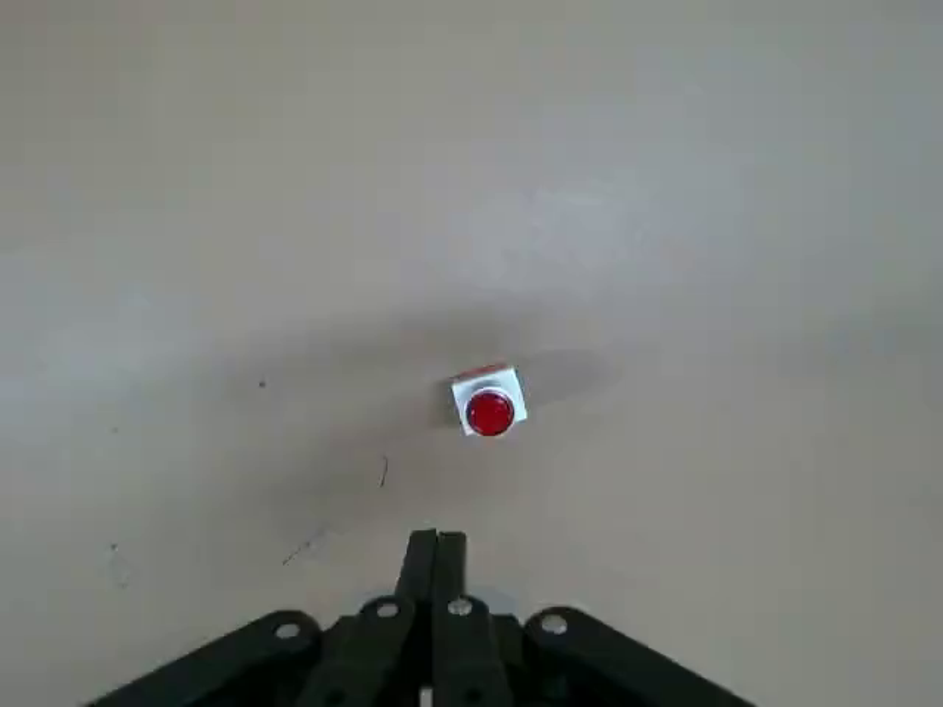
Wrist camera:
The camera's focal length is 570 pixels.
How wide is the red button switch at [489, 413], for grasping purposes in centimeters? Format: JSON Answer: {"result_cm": 2.4}
